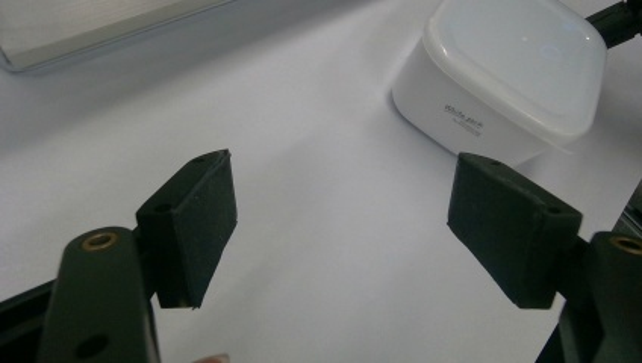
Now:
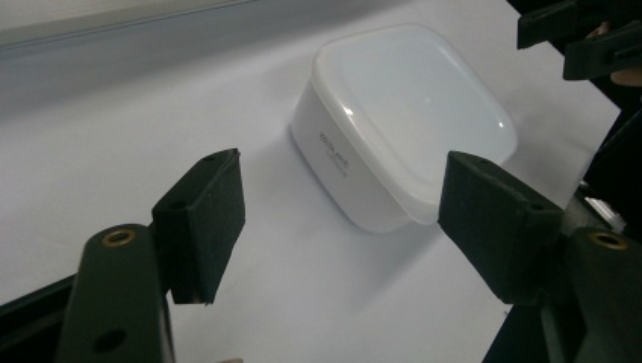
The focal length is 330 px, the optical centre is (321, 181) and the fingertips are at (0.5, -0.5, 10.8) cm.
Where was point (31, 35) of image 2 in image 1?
[100, 37]
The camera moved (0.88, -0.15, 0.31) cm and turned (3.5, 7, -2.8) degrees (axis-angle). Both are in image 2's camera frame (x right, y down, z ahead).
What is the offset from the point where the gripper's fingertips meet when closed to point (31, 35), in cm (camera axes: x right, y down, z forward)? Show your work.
Match in image 1: (100, 37)
Lens distortion: small
Corrected for the turn = (100, 37) rotated by (-3.5, -7, 2.8) degrees = (51, 36)
Parallax in x = 51 − 31 = 20 px
Pixels from centre = 51 − 321 = -270 px
Depth = (focal length × move right − pixels from centre × move ahead) ÷ parallax = (330 × 0.88 − (-270) × 0.31) ÷ 20 = (290.4 − (-83.7)) ÷ 20 = 374.1 ÷ 20 = 18.7 cm
Right of the camera ≈ -16.6 cm
Down from the camera ≈ -8.4 cm
From the fingertips = (right, down, depth) − fingertips = (-16.6, -8.4, 18.7) − (0.5, -0.5, 10.8) = (-17.1, -7.9, 7.9) cm
Would the fingertips close on that exact spot? no
